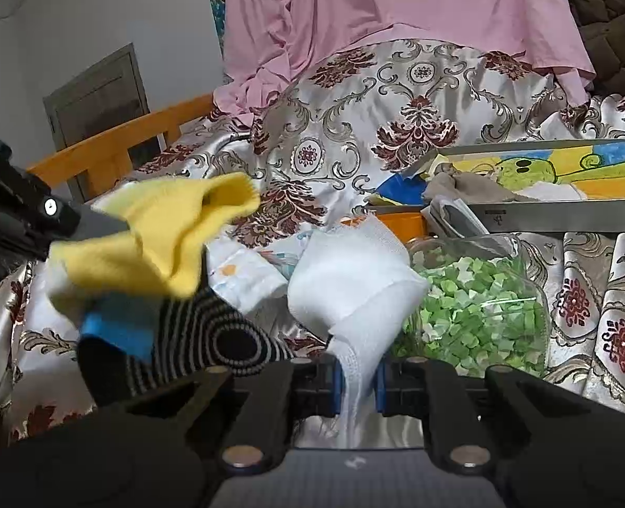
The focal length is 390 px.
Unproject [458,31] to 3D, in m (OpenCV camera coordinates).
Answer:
(0.398, -0.635, 0.911)

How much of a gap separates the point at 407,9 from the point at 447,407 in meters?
1.165

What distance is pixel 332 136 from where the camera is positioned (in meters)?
0.701

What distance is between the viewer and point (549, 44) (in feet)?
1.996

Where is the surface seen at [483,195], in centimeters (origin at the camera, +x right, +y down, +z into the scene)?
(19.6, -6.8, 41.5)

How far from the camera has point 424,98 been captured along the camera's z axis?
26.43 inches

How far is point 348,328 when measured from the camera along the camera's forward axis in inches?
4.92

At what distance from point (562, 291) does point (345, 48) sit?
85.1 centimetres

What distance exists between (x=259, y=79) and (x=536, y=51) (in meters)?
0.754

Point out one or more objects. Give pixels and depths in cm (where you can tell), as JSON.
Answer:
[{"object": "black striped sock", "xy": [196, 341]}, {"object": "grey tray", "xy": [588, 213], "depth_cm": 30.7}, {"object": "white cloth", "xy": [353, 284], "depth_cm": 14.3}]

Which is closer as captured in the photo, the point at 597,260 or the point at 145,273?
the point at 145,273

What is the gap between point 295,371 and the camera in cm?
9.3

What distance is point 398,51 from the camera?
768mm

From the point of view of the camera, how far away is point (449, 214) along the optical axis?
1.006 ft

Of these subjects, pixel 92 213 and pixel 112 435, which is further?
pixel 92 213

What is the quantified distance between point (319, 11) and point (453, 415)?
4.168 feet

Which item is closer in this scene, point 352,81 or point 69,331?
point 69,331

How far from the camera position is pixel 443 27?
924 mm
